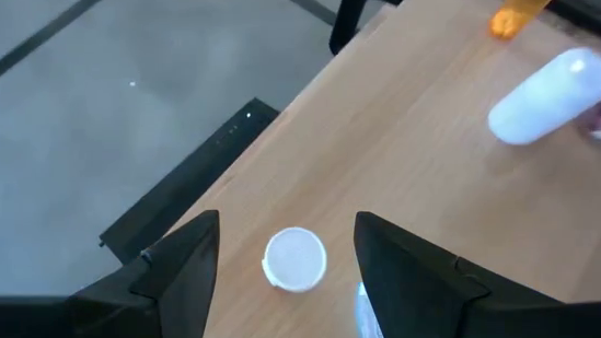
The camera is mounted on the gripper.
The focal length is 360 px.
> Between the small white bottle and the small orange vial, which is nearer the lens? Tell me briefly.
I'd say the small white bottle.
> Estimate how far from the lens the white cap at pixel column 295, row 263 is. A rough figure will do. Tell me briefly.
Roughly 15 cm from the viewpoint.
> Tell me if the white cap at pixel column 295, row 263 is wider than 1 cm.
Yes.
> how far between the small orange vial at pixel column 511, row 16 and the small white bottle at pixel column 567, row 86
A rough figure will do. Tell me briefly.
It comes to 10 cm.
